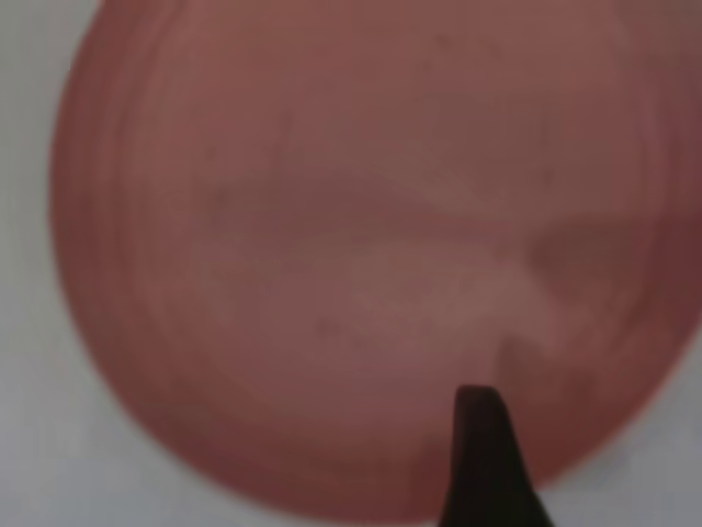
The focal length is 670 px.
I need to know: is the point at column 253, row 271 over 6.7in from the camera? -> Yes
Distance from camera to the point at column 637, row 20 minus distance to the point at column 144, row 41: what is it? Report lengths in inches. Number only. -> -1.5
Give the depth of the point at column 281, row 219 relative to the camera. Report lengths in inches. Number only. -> 8.7
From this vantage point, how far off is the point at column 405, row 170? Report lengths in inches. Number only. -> 8.4
